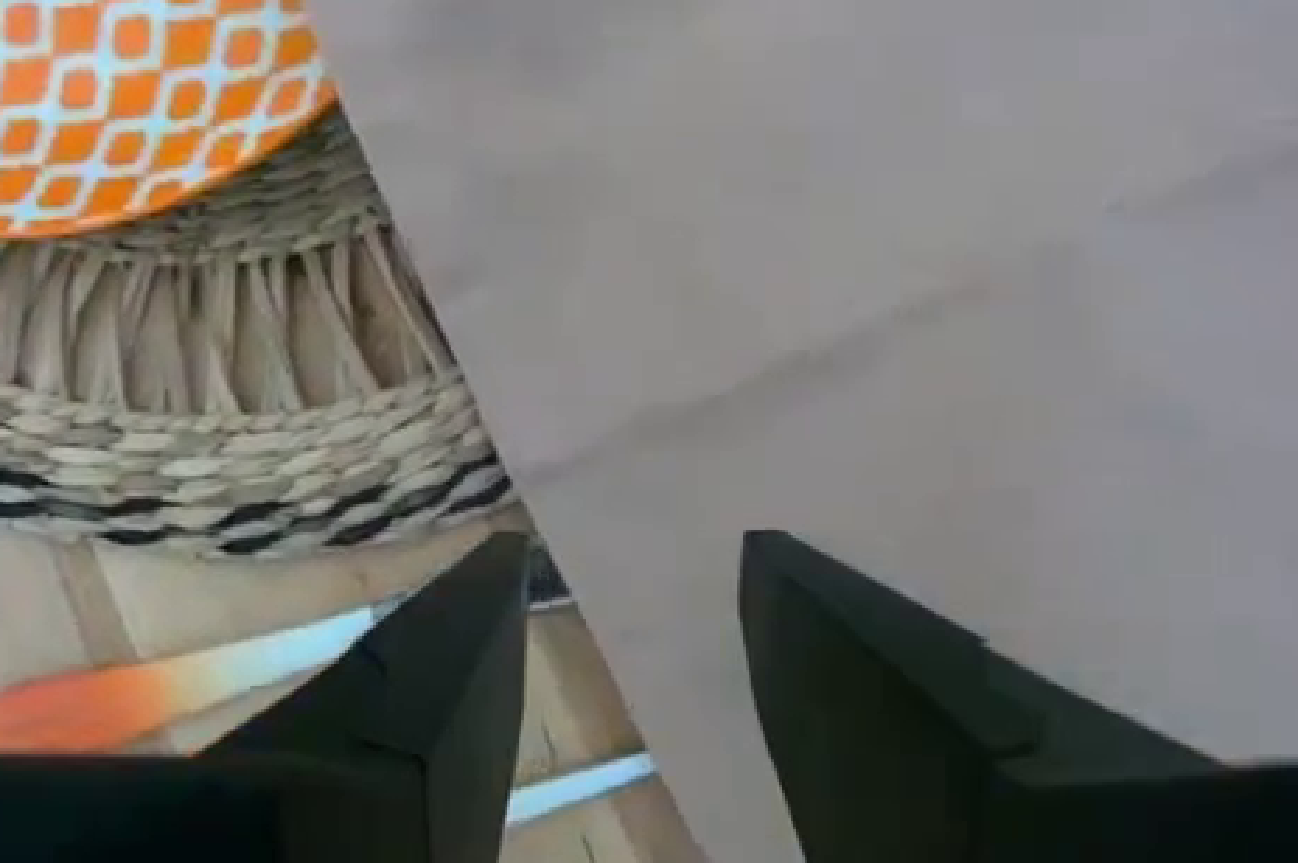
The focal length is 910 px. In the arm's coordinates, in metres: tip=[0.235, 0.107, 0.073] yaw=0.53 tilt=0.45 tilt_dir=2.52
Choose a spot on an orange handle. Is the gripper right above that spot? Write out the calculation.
Orange handle: pixel (164, 687)
Going straight down, the gripper lands at: (674, 518)
Error right in the image ≈ -0.115 m
Error up in the image ≈ -0.040 m
Image right, in the arm's axes = (cos(yaw), sin(yaw)) = (cos(0.53), sin(0.53)) = (0.863, 0.506)
Image up, in the arm's axes = (-sin(yaw), cos(yaw)) = (-0.506, 0.863)
Move = error right × image right + error up × image up = -0.115 × (0.863, 0.506) + (-0.040) × (-0.506, 0.863) = (-0.079, -0.093) m
Target = tip + move = (0.235, 0.107) + (-0.079, -0.093) = (0.156, 0.014) m
Length of the move = √((-0.079)² + (-0.093)²) = 0.122 m
Lined up (within 0.02 m)? 0.122 ≥ 0.02, so no
